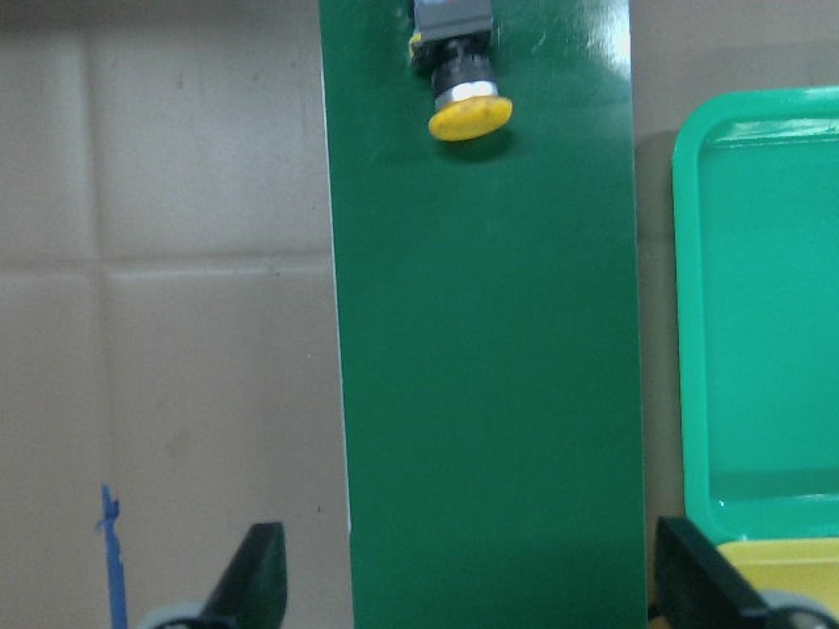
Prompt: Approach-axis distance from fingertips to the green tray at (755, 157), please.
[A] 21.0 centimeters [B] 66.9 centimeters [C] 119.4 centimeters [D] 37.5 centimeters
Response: [A]

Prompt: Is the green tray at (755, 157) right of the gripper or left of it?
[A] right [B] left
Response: [A]

